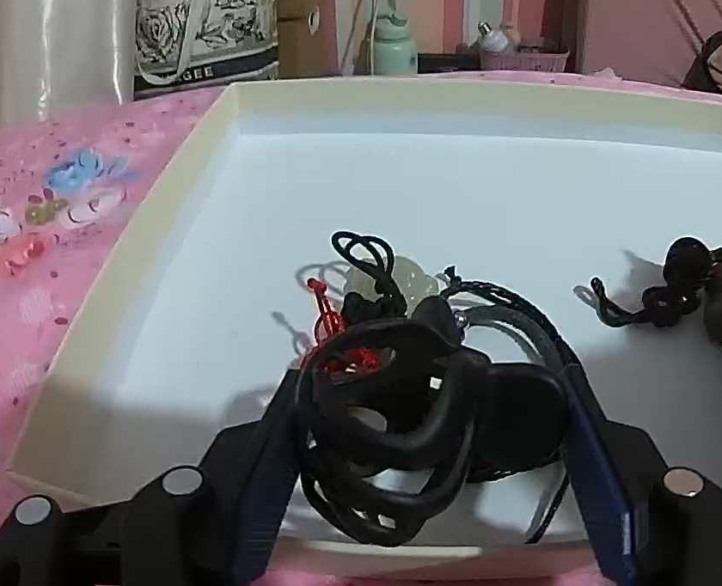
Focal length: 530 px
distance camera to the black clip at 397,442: 9.5 cm
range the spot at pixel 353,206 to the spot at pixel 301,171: 4.2 cm
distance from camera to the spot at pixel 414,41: 109.0 cm
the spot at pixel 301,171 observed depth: 26.6 cm
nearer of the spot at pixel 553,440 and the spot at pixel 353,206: the spot at pixel 553,440
